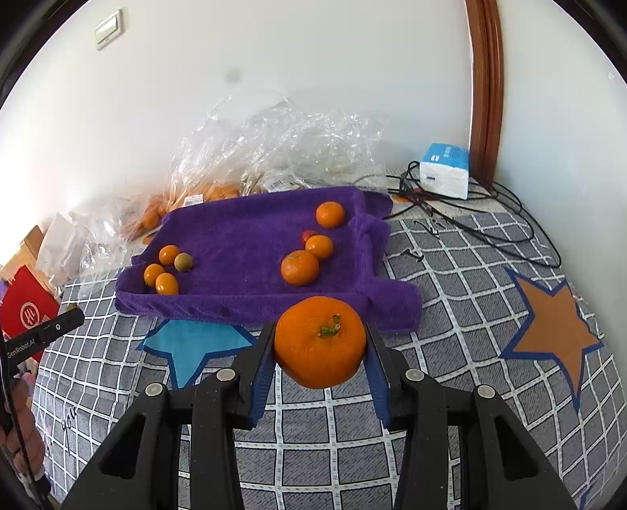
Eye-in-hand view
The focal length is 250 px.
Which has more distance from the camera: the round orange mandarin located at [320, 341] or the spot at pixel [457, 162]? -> the spot at pixel [457, 162]
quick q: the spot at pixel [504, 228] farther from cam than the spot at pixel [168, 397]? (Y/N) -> Y
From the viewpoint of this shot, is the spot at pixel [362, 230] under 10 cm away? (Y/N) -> N
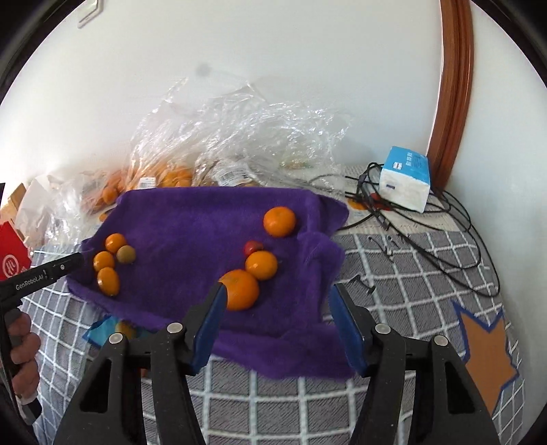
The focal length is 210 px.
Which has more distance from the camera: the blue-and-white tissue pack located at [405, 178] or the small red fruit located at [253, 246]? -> the blue-and-white tissue pack
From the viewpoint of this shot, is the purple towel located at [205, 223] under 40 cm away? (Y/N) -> Y
